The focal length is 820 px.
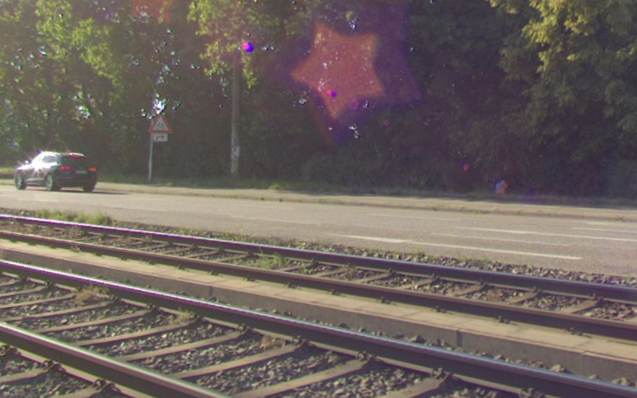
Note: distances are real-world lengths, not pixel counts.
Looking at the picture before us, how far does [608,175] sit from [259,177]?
1839 cm

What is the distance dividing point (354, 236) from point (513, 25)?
1244 centimetres

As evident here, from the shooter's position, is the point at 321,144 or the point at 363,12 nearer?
the point at 363,12

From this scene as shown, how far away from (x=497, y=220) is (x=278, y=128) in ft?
54.3

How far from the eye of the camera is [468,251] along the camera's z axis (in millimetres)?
13062

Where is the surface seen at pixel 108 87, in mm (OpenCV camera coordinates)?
(-11026, -5820, 45064)

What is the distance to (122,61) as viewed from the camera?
4256 cm

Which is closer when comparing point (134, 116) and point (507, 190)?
point (507, 190)

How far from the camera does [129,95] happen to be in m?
44.6

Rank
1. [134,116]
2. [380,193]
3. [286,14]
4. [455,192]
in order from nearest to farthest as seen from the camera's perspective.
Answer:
[455,192]
[380,193]
[286,14]
[134,116]

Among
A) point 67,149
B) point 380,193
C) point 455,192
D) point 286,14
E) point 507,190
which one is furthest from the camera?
point 67,149

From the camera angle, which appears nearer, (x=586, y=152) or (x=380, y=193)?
(x=586, y=152)

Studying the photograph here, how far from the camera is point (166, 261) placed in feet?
39.1

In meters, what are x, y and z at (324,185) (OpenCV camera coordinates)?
(0.30, -0.52, 33.56)

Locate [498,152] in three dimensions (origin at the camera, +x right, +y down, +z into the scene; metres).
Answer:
(5.74, -1.43, 25.65)

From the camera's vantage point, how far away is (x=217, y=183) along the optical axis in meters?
42.5

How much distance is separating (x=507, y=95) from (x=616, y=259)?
16061 millimetres

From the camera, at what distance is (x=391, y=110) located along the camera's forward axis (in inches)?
1115

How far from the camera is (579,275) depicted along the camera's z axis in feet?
32.8

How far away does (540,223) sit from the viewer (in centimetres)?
2089

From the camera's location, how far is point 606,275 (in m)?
9.97

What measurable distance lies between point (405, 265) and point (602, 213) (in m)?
13.7

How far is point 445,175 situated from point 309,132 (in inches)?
372
